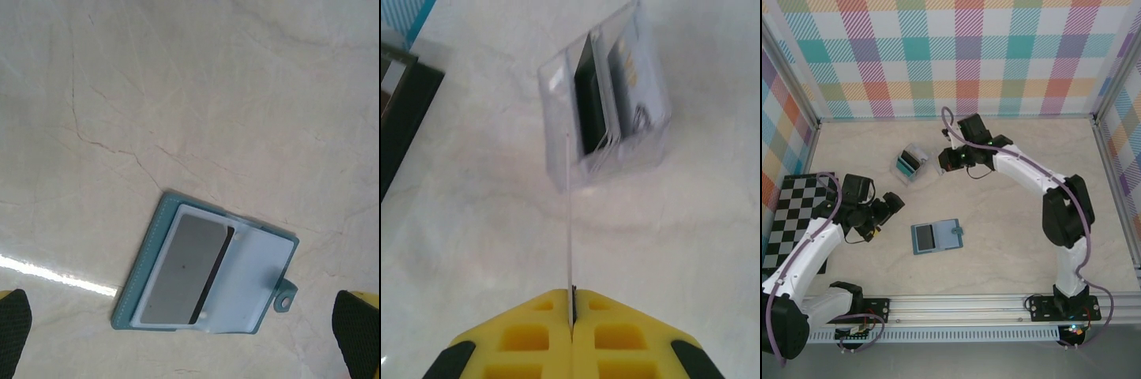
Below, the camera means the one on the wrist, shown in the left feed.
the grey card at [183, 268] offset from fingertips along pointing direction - 4.4 in
